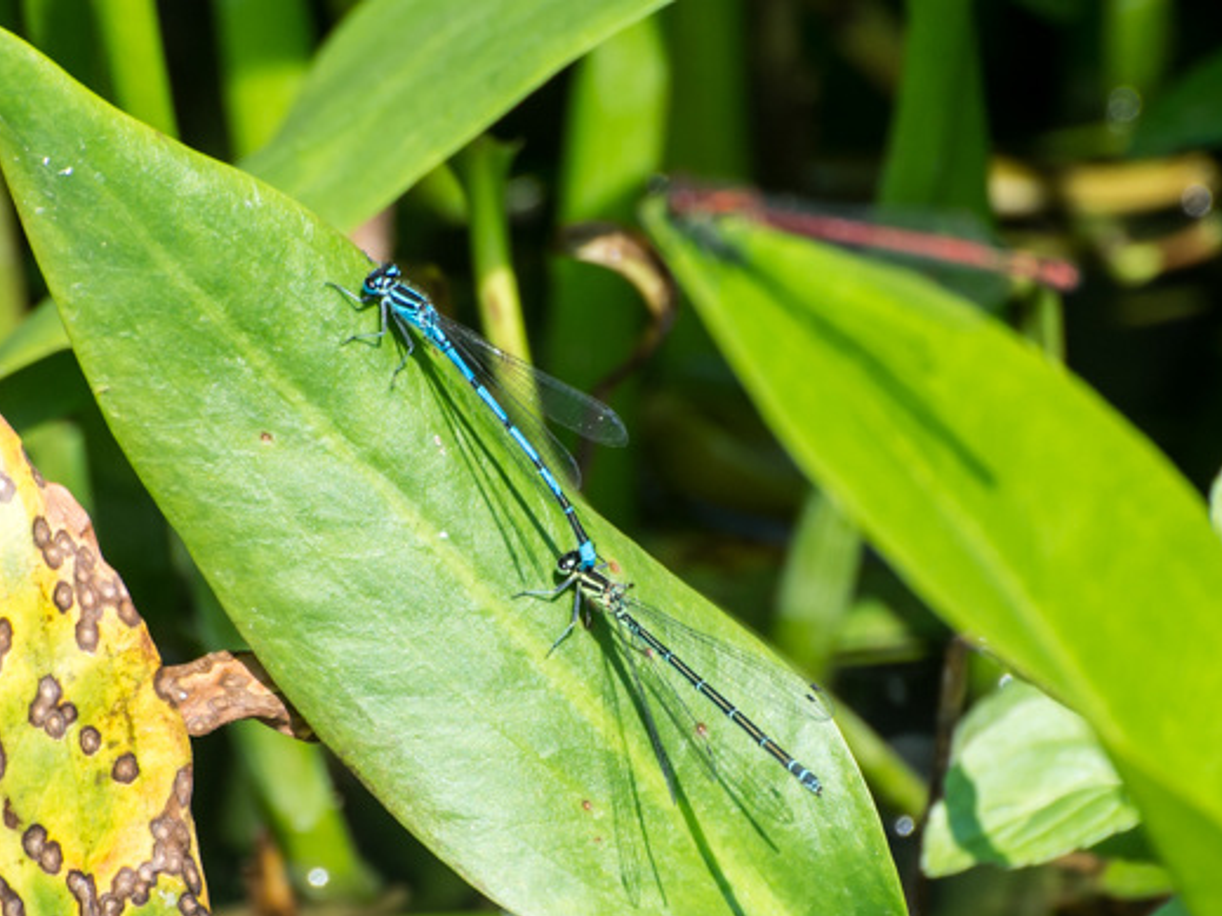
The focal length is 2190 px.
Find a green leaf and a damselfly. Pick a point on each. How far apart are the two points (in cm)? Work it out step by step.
Green leaf: pixel (1023, 787), depth ≈ 20.0 cm
Damselfly: pixel (865, 234), depth ≈ 19.6 cm
Gap in the image plane ≈ 5.2 cm
Depth gap = 20.0 − 19.6 = 0.4 cm
Distance = √(gap in the image plane² + depth gap²) = √(5.2² + 0.4²) = 5.2 cm
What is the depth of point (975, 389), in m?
0.14
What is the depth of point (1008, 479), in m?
0.14
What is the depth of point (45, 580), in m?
0.17
